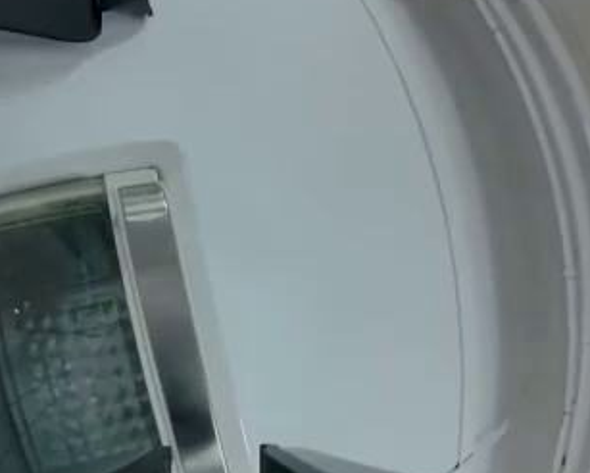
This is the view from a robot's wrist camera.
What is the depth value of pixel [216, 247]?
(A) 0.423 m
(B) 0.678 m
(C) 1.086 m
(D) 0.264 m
(B) 0.678 m
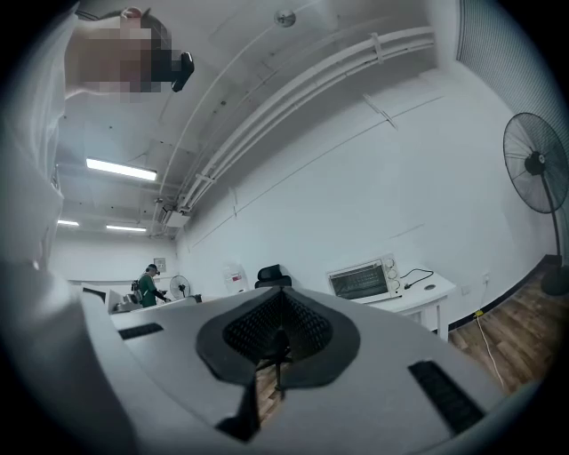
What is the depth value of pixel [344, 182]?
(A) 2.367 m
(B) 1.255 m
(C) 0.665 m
(B) 1.255 m
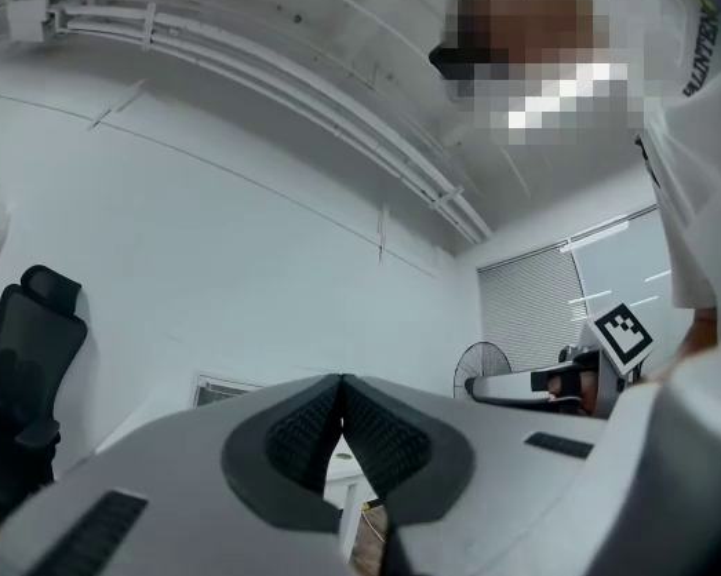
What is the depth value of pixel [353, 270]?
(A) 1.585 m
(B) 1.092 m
(A) 1.585 m
